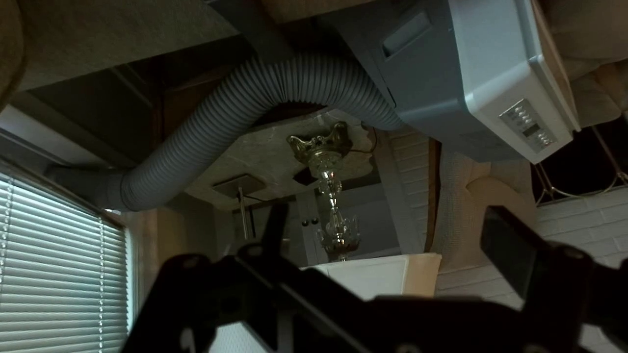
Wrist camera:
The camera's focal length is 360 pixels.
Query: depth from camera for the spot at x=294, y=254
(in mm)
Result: ~1939 millimeters.
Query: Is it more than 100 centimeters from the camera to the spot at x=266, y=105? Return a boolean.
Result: False
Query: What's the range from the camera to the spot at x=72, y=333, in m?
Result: ~0.883 meters.
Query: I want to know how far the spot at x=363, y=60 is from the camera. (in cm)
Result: ~76.1 centimeters.
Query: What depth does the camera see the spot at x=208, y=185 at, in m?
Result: ~1.268 meters.
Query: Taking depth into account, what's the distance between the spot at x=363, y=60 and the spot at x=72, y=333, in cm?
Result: ~94.7 centimeters.
